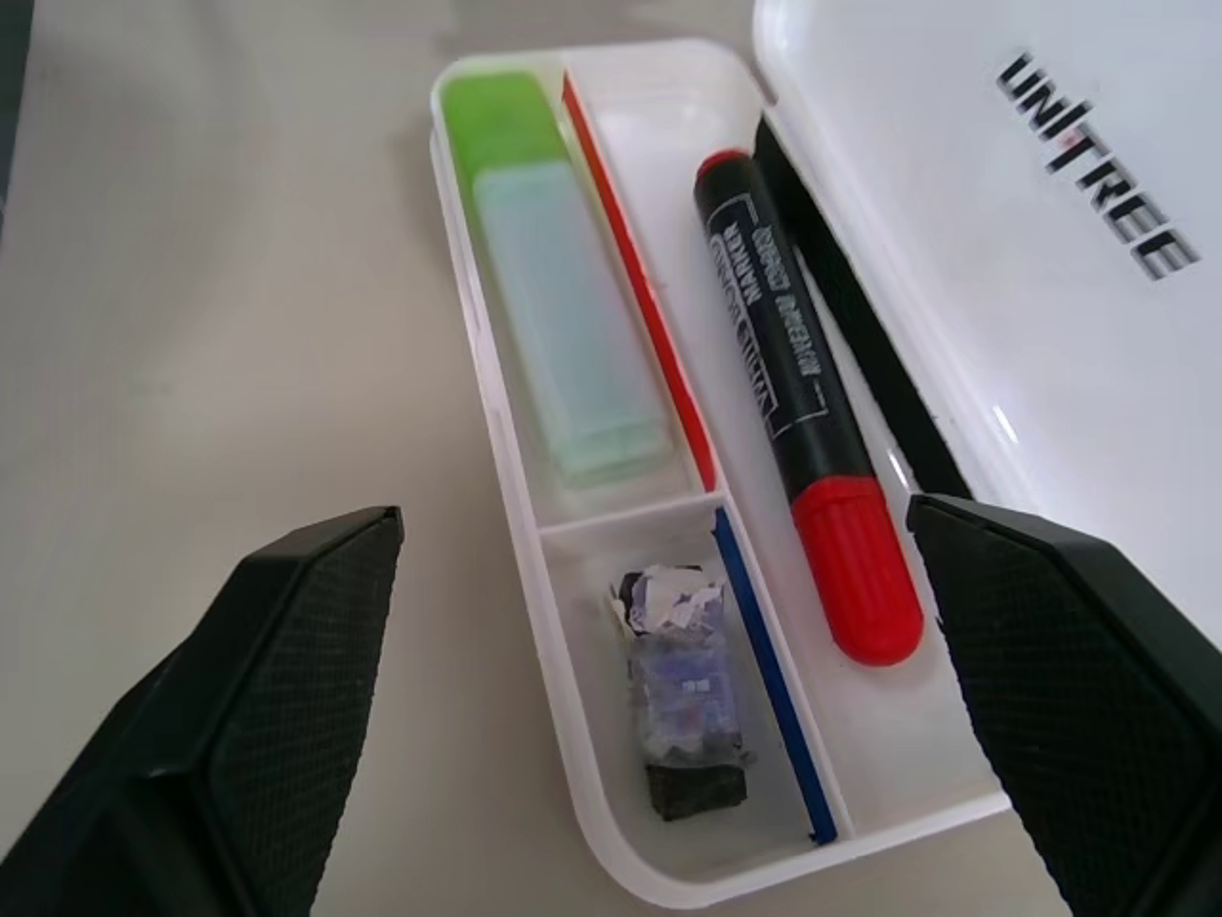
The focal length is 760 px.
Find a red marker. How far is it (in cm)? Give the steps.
Pixel: (800, 413)
Edge pixels: (764, 423), (847, 395)
Size in the image = √((847 − 764)² + (423 − 395)²) = 88 px
Real size ≈ 1.7 cm
Depth = focal length × real size / size in the image = 760 × 1.7 / 88 = 14.7 cm
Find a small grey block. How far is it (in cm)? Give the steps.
Pixel: (682, 700)
Edge pixels: (663, 566), (705, 811)
Size in the image = √((705 − 663)² + (811 − 566)²) = 249 px
Real size ≈ 3.9 cm
Depth = focal length × real size / size in the image = 760 × 3.9 / 249 = 11.9 cm
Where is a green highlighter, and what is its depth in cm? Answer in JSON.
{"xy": [547, 308], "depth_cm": 15.9}
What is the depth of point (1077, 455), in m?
0.130
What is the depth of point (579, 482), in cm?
14.8
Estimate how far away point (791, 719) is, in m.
0.125
